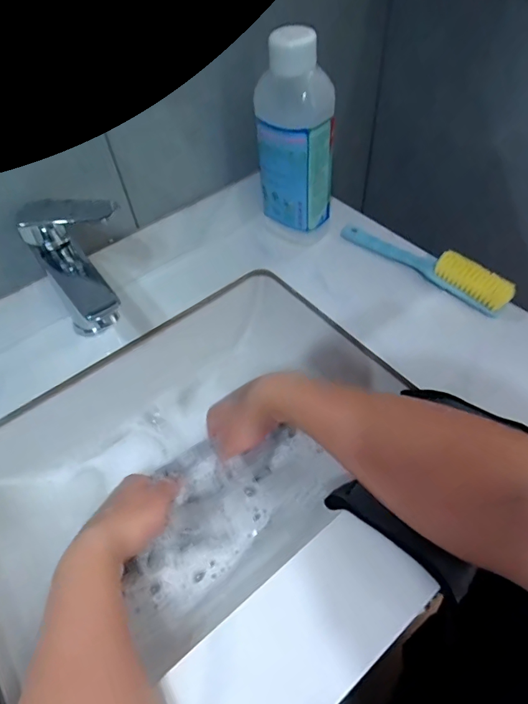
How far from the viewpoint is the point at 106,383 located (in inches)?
22.24

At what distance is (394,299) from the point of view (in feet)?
1.723

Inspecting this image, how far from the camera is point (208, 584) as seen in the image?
16.41 inches

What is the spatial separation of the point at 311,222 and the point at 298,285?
0.086 m

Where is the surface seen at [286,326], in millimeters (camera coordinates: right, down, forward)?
(30, -34, 591)

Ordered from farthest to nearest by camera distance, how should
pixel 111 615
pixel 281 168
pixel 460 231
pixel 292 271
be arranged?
pixel 460 231, pixel 292 271, pixel 281 168, pixel 111 615

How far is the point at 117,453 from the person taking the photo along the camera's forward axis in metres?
0.554

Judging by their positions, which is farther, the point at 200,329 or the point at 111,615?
the point at 200,329

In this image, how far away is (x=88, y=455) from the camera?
550 millimetres

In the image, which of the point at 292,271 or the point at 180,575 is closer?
the point at 180,575

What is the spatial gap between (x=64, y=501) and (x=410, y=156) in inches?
28.91

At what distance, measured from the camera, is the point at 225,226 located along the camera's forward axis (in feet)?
2.019

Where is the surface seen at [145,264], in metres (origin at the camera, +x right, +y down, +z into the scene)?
(-0.157, -0.116, 0.575)

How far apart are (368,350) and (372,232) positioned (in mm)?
202

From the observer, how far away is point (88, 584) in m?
0.334

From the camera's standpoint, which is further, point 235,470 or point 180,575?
point 235,470

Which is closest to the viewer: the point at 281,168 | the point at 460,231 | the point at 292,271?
the point at 281,168

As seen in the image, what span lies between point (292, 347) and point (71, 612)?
14.96 inches

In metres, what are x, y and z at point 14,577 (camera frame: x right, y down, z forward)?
(-0.242, 0.218, 0.420)

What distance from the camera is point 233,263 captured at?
0.601 metres

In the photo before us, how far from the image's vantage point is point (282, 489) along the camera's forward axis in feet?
1.529

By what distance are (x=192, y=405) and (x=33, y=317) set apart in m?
0.221

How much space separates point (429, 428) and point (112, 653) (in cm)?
28.1
